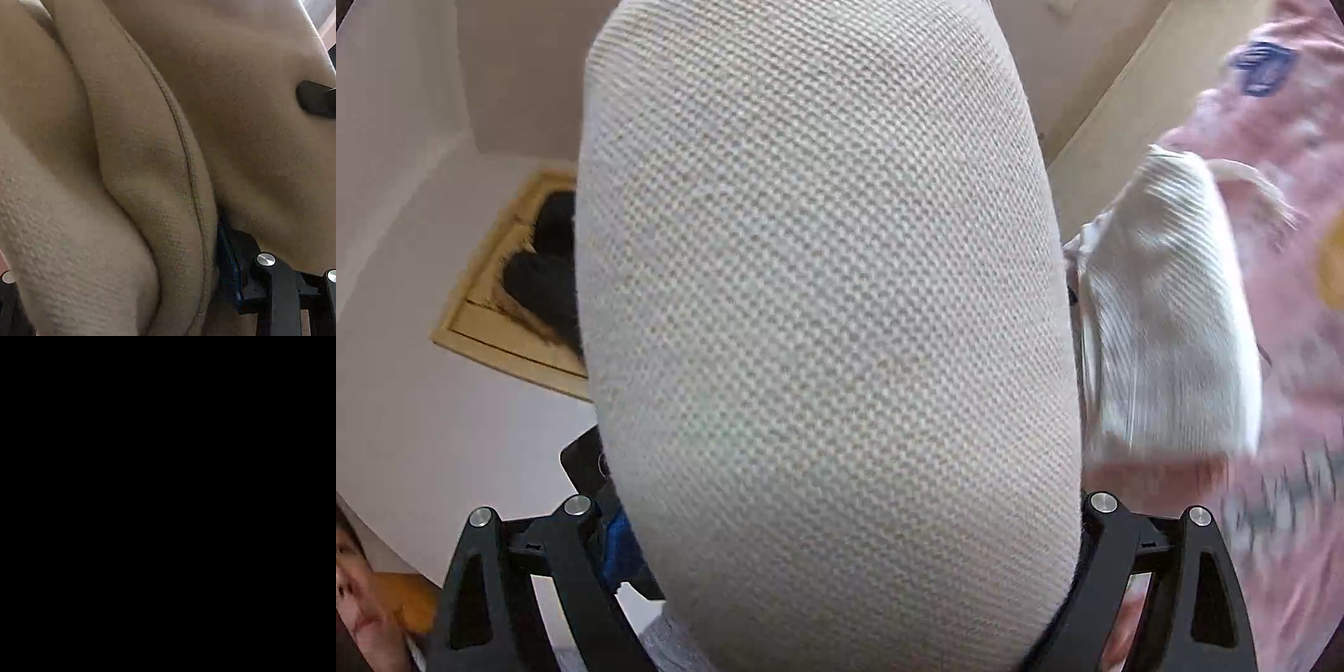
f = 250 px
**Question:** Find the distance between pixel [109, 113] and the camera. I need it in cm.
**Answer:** 8.5

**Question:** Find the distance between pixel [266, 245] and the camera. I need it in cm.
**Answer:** 10.9

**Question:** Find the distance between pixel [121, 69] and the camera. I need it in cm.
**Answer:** 8.5

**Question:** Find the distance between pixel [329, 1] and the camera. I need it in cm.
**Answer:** 177.8

